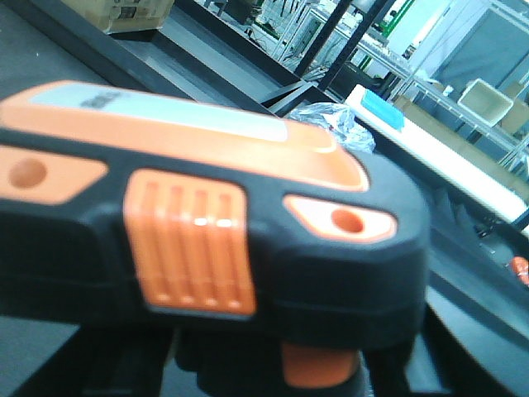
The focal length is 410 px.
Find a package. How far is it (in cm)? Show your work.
Pixel: (335, 117)
Edge pixels: (306, 105), (375, 143)
Size in pixels = sqrt((375 - 306)^2 + (143 - 105)^2) = 79 px
Real size ≈ 28.9 cm
Distance = focal length * real size / size in pixels = 410 * 28.9 / 79 = 150.0 cm
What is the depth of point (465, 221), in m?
1.580
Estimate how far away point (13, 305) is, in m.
0.069
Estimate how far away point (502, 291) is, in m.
0.993
